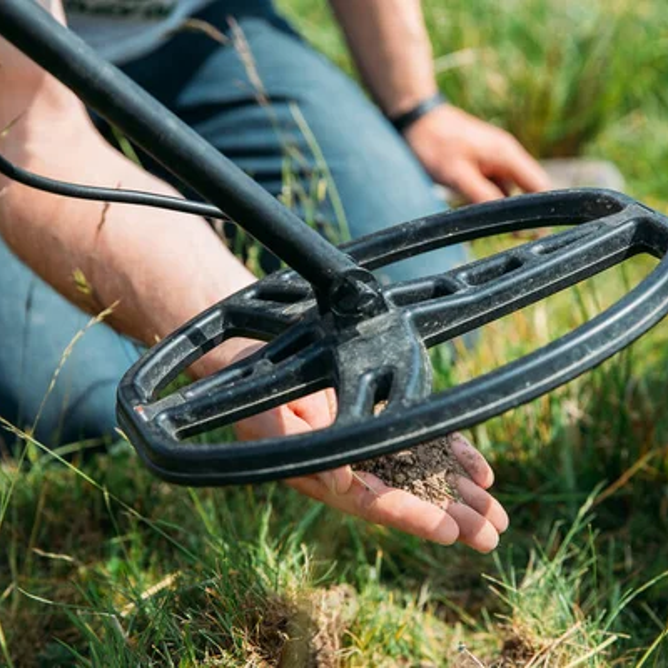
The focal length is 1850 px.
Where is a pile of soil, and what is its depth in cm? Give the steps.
Position in the image: (421, 471)
Edge pixels: (354, 465), (470, 476)
Size in the image = sqrt((470 - 354)^2 + (476 - 465)^2) = 117 px
Real size: about 6.3 cm
Distance = focal length * real size / size in the image = 1850 * 6.3 / 117 = 99.6 cm
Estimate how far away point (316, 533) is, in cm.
121.3
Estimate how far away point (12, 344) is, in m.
1.402
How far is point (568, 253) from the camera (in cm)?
95.5
